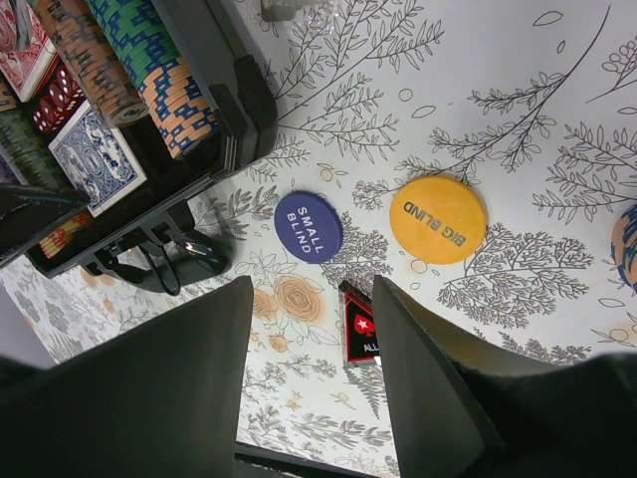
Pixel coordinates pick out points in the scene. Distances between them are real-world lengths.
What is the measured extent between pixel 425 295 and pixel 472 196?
2.63 inches

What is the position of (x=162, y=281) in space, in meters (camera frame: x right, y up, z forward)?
(-0.126, -0.033, 0.317)

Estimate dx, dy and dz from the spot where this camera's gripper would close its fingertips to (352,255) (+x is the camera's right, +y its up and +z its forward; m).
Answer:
(0.024, 0.009, 0.087)

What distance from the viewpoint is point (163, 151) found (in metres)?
0.252

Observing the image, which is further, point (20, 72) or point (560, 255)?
point (20, 72)

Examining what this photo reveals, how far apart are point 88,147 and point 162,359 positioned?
262 mm

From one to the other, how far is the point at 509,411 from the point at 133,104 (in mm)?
238

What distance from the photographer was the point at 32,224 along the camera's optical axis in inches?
10.95

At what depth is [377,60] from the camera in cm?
17.8

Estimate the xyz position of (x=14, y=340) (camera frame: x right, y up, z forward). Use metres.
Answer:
(-0.521, -0.172, 0.665)

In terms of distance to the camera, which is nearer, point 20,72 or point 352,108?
point 352,108

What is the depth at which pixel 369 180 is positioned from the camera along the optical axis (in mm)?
208

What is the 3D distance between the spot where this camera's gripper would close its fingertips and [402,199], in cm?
7.8

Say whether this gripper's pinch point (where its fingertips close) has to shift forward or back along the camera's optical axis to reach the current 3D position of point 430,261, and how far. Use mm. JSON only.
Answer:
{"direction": "forward", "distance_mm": 59}

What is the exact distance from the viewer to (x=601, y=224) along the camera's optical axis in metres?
0.162

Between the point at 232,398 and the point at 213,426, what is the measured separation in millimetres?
21

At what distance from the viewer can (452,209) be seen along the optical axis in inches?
7.43

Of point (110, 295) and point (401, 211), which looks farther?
point (110, 295)

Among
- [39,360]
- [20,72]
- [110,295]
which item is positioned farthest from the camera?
[39,360]

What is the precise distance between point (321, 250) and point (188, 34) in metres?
0.135

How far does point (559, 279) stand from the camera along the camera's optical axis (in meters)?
0.181

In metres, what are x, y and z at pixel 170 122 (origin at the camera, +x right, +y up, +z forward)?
(-0.074, 0.059, 0.195)

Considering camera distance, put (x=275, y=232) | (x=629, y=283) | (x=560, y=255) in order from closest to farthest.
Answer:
(x=629, y=283) → (x=560, y=255) → (x=275, y=232)

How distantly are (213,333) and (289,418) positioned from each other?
305 mm

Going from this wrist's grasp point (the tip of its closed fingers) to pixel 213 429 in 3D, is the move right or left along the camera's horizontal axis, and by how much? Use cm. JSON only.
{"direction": "left", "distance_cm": 2.2}

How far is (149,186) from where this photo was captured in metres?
0.244

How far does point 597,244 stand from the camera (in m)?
0.166
